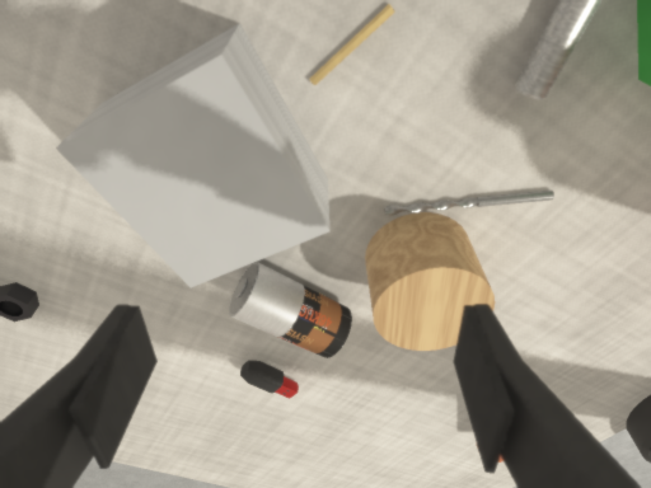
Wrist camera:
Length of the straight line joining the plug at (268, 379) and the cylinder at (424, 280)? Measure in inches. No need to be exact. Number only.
5
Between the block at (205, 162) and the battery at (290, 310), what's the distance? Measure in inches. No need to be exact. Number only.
3
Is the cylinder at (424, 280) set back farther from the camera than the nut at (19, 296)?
no
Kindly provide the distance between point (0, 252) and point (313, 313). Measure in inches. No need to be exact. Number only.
5
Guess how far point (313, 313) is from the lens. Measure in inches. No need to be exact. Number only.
7
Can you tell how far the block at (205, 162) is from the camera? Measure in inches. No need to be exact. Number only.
5
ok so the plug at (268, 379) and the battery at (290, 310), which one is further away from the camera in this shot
plug
